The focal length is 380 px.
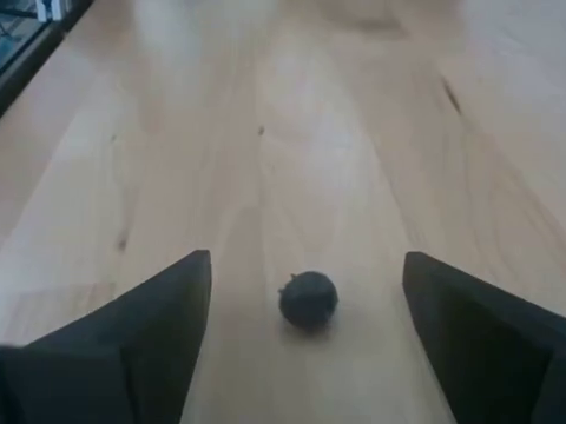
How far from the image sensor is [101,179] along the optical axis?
15.2cm

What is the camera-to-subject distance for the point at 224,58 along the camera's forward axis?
0.225 meters

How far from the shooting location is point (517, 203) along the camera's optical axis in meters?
0.129

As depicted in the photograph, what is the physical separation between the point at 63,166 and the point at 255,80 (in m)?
0.103

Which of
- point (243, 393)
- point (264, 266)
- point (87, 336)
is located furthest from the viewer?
point (264, 266)

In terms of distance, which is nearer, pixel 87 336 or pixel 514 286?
pixel 87 336

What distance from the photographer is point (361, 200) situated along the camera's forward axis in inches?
5.33

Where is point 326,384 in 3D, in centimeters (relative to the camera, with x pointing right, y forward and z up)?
(1.0, 9.3, -4.2)

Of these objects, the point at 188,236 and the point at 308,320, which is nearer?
the point at 308,320

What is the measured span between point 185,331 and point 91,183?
9.5 cm

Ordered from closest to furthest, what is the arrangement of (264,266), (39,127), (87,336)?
(87,336) < (264,266) < (39,127)

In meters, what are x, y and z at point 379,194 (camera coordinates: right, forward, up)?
(0.034, 0.137, 0.006)

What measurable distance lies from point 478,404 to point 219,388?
57 mm

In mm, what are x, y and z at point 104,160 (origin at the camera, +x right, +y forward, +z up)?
(-76, 161, 22)

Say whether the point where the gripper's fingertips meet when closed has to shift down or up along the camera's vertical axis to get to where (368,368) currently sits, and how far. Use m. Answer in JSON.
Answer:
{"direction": "down", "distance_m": 0.020}

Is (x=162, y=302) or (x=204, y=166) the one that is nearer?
(x=162, y=302)

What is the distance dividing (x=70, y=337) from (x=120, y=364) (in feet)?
0.033

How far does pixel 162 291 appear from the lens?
78 millimetres

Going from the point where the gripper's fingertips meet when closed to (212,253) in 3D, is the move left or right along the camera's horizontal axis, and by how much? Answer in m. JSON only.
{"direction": "left", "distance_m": 0.031}

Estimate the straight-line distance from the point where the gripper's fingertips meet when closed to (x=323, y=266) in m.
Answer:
0.008

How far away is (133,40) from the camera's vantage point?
0.254m

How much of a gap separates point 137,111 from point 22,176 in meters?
0.060

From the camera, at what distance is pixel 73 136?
0.177m

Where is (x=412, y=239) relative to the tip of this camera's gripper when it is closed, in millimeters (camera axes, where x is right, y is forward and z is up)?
(32, 12, 10)

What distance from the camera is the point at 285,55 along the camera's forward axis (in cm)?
22.0

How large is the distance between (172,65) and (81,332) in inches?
7.73

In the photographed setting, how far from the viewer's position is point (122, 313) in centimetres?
6.8
